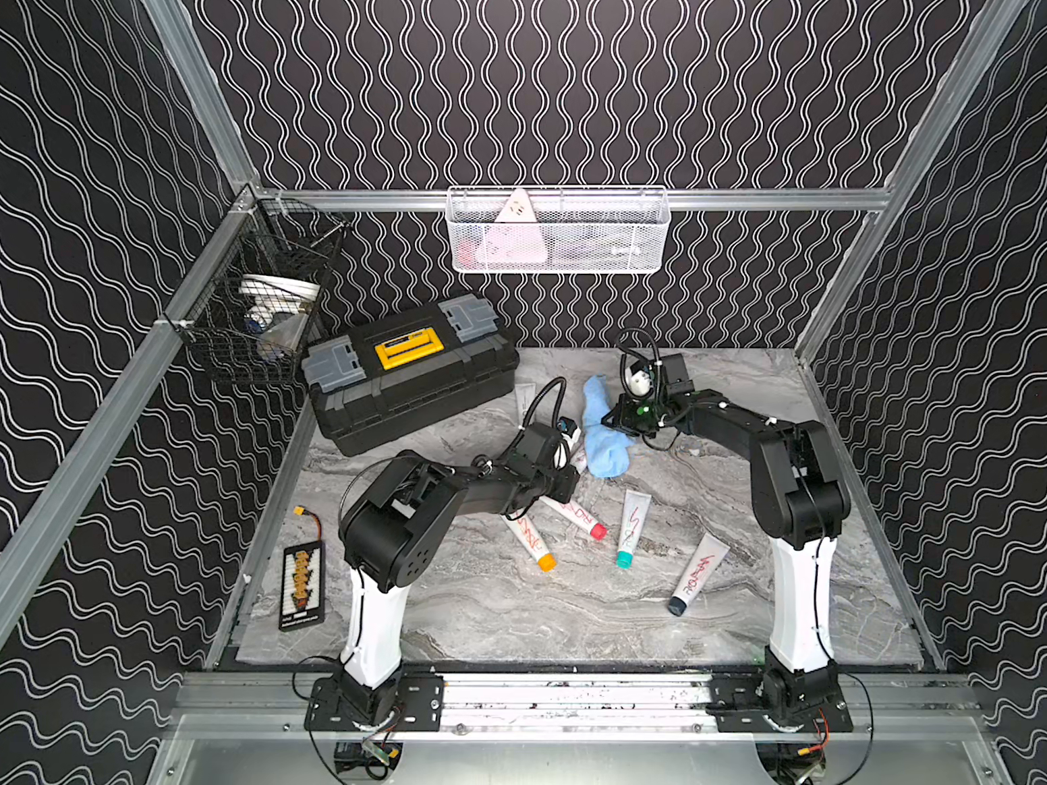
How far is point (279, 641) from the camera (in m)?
0.82
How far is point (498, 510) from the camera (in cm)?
71.5
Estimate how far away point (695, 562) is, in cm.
88.8
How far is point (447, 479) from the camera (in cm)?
55.8
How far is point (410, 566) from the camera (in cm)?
52.8
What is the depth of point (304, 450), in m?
1.08
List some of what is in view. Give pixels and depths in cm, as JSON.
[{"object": "white tube dark blue cap", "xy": [712, 549], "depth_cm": 91.0}, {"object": "white tube teal cap", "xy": [636, 504], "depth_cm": 96.2}, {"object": "black battery pack card", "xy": [303, 606], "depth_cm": 83.9}, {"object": "black toolbox yellow latch", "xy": [404, 375], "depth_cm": 96.3}]
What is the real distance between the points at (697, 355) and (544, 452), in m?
0.59
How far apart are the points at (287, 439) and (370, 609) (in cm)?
65.9
